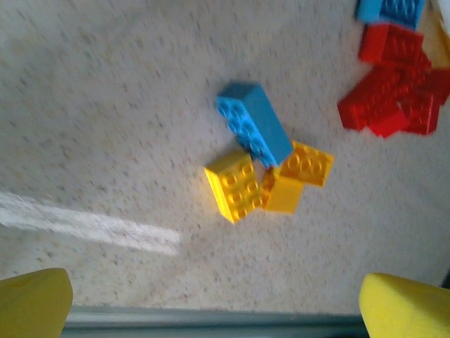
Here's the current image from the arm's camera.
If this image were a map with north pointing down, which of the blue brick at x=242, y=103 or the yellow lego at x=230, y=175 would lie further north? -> the yellow lego
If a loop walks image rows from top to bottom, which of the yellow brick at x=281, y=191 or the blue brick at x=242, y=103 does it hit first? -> the blue brick
